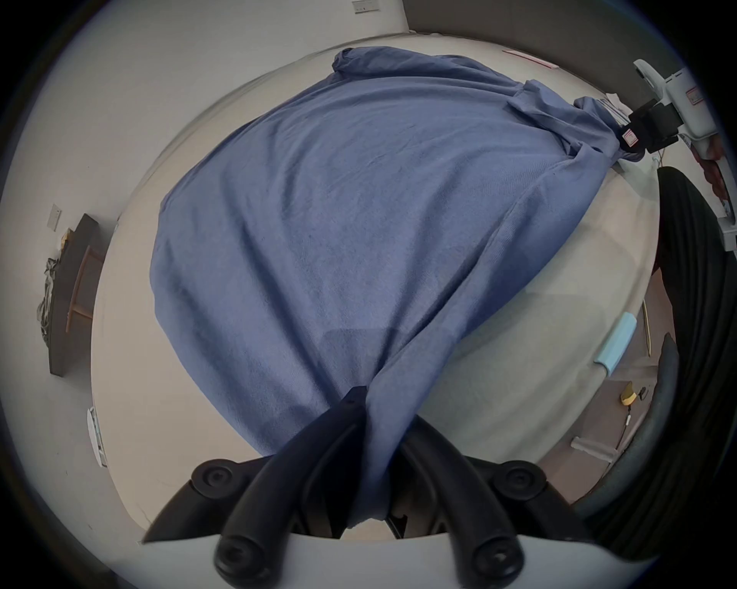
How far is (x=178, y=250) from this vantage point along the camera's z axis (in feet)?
0.742

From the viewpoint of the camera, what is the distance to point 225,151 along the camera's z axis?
0.873 feet

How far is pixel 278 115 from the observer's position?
0.858ft

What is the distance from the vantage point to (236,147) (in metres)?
0.265

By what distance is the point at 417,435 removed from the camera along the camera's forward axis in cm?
7.0

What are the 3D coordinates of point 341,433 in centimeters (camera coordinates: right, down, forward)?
(-1.1, 5.3, 7.3)

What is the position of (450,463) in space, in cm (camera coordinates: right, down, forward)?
(2.5, 5.3, 5.2)

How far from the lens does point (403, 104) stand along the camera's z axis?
21.3cm

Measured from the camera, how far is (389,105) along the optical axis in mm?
217

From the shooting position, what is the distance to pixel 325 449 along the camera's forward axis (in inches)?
2.43

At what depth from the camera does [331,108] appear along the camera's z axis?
0.232 m

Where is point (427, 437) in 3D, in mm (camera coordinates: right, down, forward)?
(21, 52, 67)
